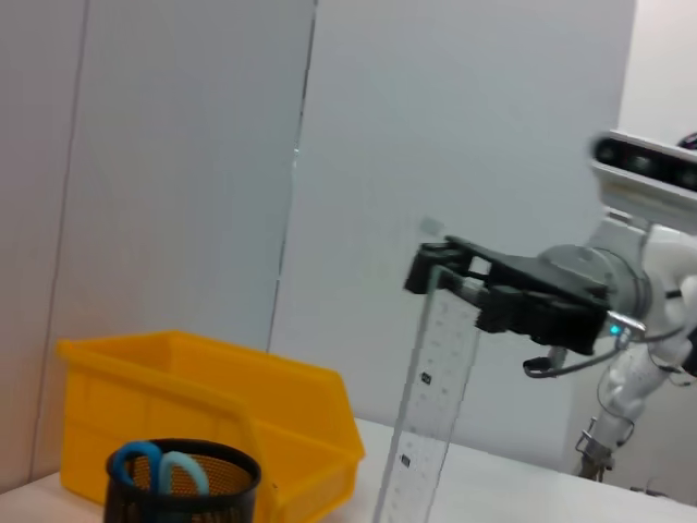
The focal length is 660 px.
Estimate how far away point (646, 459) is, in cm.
236.2
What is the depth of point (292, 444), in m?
0.580
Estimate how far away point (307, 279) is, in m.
0.919
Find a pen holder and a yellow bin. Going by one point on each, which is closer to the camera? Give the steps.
Pen holder: at (233, 473), depth ≈ 39.8 cm
Yellow bin: at (166, 384), depth ≈ 48.5 cm
Compare the depths: 39.8 < 48.5
Closer: pen holder
